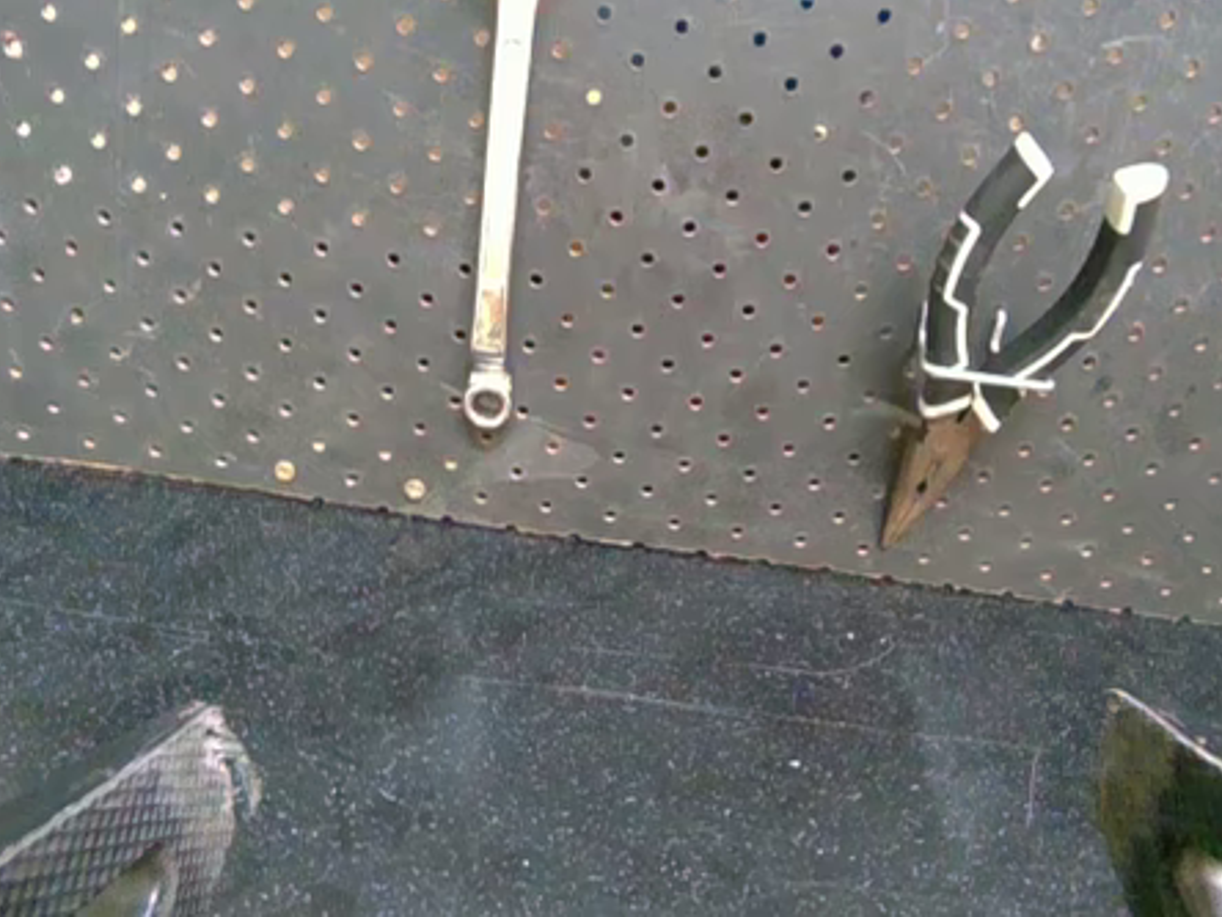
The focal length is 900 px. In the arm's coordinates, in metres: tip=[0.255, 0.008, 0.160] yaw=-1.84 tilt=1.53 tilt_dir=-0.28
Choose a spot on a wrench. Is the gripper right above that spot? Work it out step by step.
Wrench: pixel (502, 174)
Going straight down, the gripper lands: below the image
Gap right in the image ≈ -0.063 m
Gap up in the image ≈ 0.236 m
Image right, in the arm's axes = (cos(yaw), sin(yaw)) = (cos(-1.84), sin(-1.84)) = (-0.266, -0.964)
Image up, in the arm's axes = (-sin(yaw), cos(yaw)) = (0.964, -0.266)
Move = gap right × image right + gap up × image up = -0.063 × (-0.266, -0.964) + 0.236 × (0.964, -0.266) = (0.244, -0.002) m
New position = tip + move = (0.255, 0.008) + (0.244, -0.002) = (0.499, 0.006) m
Distance to move = √(0.244² + (-0.002)²) = 0.244 m
Lined up (within 0.02 m)? 0.244 ≥ 0.02, so no
